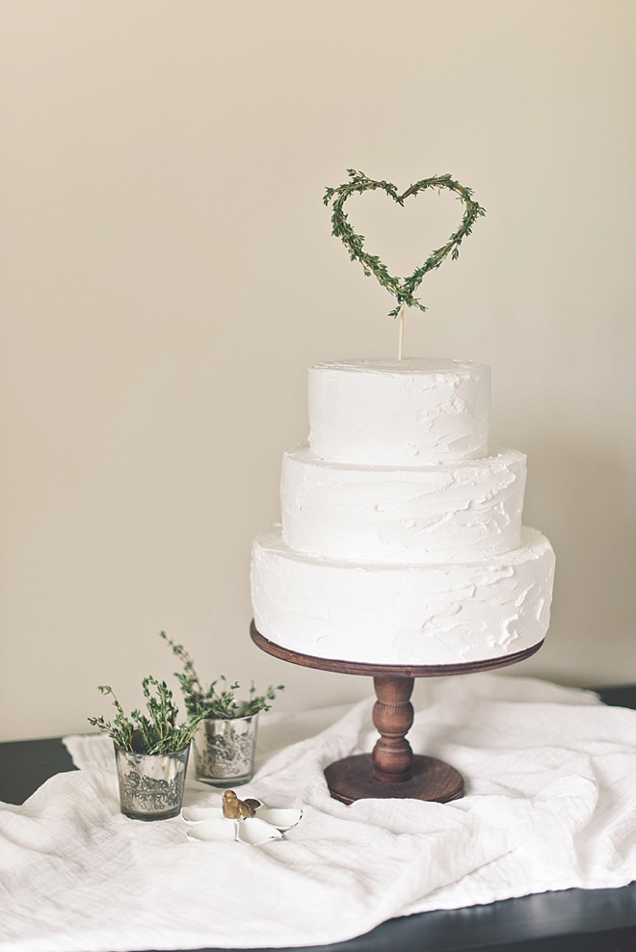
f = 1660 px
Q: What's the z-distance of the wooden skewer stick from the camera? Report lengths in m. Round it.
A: 1.4 m from the camera.
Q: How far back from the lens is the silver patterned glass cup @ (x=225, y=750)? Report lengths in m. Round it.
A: Roughly 1.4 m from the viewpoint.
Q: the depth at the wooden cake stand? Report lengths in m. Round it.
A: Roughly 1.4 m.
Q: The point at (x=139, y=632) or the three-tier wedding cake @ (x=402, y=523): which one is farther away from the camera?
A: The point at (x=139, y=632), by depth.
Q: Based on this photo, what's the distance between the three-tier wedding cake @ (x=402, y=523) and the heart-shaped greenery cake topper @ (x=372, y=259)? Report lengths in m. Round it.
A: About 0.2 m, straight-line.
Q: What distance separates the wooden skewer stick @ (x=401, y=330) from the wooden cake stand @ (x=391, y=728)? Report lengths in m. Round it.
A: Best guess: 0.3 m.
